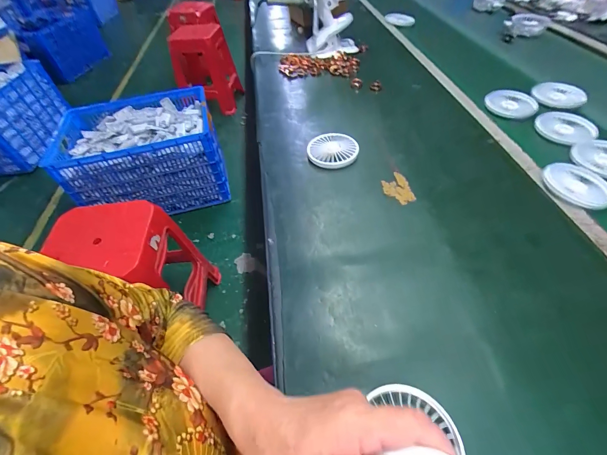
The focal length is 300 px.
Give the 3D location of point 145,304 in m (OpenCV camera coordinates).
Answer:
(-0.152, 0.074, 0.286)

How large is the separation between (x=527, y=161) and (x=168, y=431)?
573 millimetres

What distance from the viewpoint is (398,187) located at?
463 mm

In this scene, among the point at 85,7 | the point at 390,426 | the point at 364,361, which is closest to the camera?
the point at 390,426

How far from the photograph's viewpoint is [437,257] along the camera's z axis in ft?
1.238

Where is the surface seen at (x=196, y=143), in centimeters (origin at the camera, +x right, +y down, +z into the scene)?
(-41.8, -32.7, 115.9)

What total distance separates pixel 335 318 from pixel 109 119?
1384 millimetres

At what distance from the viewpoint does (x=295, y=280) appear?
1.199 feet

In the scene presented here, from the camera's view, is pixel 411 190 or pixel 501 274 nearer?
pixel 501 274

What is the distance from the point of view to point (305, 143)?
0.543m

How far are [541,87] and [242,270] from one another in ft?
3.496

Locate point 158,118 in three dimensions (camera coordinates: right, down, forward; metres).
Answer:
(-0.609, -0.458, 1.249)

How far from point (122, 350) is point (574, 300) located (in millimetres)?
440

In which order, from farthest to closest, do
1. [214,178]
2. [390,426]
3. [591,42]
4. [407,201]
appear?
[214,178] → [591,42] → [407,201] → [390,426]

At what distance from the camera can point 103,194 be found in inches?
47.30

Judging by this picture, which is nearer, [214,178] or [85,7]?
[214,178]

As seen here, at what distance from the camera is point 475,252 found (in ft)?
1.253

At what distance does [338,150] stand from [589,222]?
365 mm

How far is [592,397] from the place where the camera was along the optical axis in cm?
26.3

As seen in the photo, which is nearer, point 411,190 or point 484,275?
point 484,275

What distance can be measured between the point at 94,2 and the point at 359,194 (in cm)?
248.8

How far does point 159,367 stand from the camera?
23.1 centimetres

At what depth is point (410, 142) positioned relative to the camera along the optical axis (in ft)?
1.800
